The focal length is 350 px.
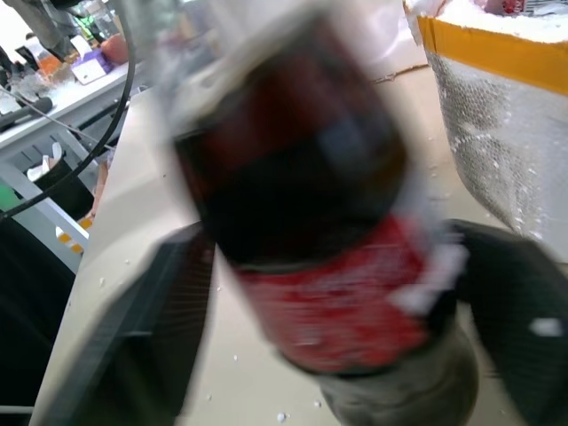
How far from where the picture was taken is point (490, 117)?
12.3 centimetres

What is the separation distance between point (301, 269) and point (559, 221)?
10.2cm

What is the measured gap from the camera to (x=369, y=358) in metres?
0.068

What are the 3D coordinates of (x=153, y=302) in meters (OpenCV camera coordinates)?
(-0.023, 0.016, 0.063)

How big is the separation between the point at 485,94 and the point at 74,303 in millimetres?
278

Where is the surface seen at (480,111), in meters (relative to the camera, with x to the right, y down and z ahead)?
(0.073, -0.037, 0.127)

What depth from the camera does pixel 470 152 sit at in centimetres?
14.7

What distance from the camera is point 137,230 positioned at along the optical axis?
290 millimetres

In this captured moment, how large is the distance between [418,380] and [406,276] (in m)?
0.034

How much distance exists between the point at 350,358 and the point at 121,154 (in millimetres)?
428

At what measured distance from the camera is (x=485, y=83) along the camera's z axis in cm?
11.8

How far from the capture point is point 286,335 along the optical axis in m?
0.073

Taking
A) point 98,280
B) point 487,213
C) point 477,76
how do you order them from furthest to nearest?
point 98,280, point 487,213, point 477,76

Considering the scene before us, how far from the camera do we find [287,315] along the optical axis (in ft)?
0.234

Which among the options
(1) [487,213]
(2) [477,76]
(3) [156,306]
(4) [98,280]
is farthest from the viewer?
(4) [98,280]

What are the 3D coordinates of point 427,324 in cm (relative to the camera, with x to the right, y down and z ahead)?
(2.8, 2.2, 6.7)

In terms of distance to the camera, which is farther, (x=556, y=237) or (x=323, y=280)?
(x=556, y=237)

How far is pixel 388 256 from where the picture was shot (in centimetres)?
6.6

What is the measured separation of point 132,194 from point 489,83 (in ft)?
1.019

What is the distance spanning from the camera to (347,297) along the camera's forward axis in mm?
66

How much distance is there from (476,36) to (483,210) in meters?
0.094

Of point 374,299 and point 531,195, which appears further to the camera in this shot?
point 531,195

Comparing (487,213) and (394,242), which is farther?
(487,213)
